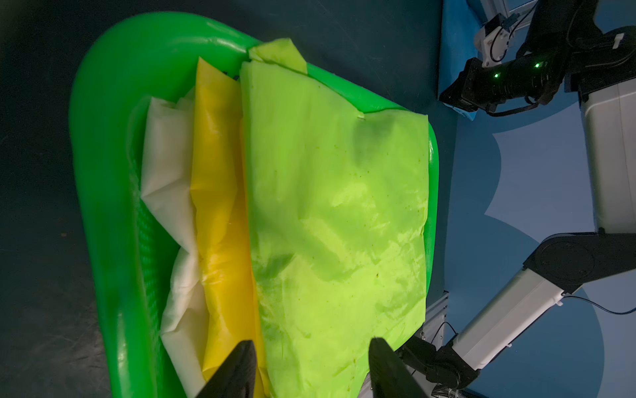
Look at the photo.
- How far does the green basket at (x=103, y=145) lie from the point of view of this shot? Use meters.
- 0.097 m
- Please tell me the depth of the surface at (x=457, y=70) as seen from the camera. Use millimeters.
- 513 mm
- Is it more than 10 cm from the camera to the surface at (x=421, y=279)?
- Yep
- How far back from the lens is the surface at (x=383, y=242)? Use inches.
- 8.2 in
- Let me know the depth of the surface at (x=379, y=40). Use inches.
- 14.2 in
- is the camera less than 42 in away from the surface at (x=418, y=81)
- Yep
